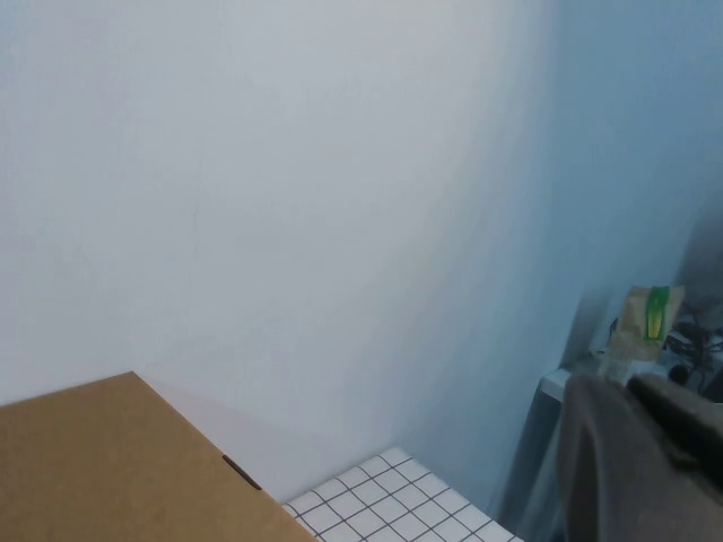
Query: If I drew a straight line from the spot at pixel (96,517) to the spot at pixel (69,394), how long would it be? Give it in centimeters. A rough figure will do.
Result: Roughly 15 cm.
Query: Range to the spot at pixel (537,213)? Give it in centimeters. A rough figure will do.
Result: 106 cm from the camera.
Query: Checking: how far is the spot at pixel (45,331) from my camera right now? Give it in centimeters. A rough figure will do.
Result: I'd estimate 57 cm.
Query: The spot at pixel (604,72) vs the spot at pixel (69,394): how much deeper into the scene is the first? Give it in centimeters. A rough figure will do.
Result: The spot at pixel (604,72) sits 41 cm further back.
Query: camera to the spot at pixel (96,517) distance pls
Give it in centimeters. A rough figure will do.
Result: The camera is 50 cm from the spot at pixel (96,517).
Query: Please report the distance between the lens and the spot at pixel (404,139). Give it in centimeters. A rough figure will do.
Result: 78 cm from the camera.
